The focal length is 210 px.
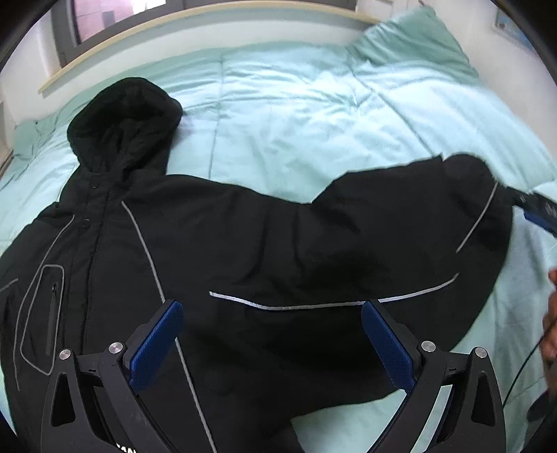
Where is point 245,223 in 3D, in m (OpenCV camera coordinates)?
(-0.028, -0.014, 0.199)

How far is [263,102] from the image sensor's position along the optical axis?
0.329 m

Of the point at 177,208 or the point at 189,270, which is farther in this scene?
the point at 177,208

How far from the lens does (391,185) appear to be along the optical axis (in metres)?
0.132

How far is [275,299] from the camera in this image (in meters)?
0.156

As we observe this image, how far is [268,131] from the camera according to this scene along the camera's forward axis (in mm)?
287

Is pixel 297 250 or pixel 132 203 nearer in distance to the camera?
pixel 297 250

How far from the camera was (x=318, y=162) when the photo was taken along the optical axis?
0.253 meters

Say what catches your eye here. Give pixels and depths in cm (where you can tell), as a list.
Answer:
- window [115, 17]
- mint pillow [411, 38]
- mint green duvet [296, 115]: 30.5 cm
- black hooded jacket [264, 244]: 18.6 cm

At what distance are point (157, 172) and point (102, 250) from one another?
0.402ft

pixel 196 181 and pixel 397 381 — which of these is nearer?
pixel 397 381

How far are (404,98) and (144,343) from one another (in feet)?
1.493

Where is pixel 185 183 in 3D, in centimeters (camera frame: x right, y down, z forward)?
(-10.3, -6.2, 22.5)

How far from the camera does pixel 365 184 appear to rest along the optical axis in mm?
143

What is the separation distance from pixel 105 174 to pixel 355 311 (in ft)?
1.153

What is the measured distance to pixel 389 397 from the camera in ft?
0.419

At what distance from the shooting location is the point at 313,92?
346mm

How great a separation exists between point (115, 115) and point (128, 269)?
0.997ft
